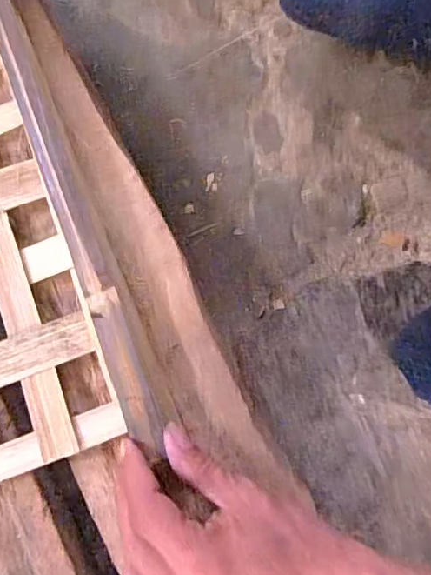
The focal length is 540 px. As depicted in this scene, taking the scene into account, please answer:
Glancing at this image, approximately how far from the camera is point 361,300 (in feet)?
1.40

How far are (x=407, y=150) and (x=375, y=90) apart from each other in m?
0.06

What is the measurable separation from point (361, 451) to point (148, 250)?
0.21m

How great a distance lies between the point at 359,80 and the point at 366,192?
0.297 ft

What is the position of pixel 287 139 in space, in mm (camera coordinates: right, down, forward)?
(56, -120, 433)

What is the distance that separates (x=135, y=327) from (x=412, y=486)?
0.776ft

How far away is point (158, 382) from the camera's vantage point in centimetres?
32.8

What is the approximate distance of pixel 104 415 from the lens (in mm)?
334

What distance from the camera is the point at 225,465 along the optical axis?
31.7 cm

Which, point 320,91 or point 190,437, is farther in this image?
point 320,91

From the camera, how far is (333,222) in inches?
17.21

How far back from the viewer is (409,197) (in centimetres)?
45.3

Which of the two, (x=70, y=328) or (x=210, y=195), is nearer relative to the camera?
(x=70, y=328)

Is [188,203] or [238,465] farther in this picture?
[188,203]

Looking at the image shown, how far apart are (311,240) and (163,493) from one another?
0.22 metres

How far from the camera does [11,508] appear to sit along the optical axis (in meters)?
0.33

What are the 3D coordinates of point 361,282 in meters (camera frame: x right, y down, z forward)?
(0.107, -0.007, 0.431)

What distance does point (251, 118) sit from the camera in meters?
0.43

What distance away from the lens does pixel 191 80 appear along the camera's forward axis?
0.43 meters

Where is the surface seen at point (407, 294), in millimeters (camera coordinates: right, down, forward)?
(140, 2, 434)

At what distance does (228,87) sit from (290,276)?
0.16 meters
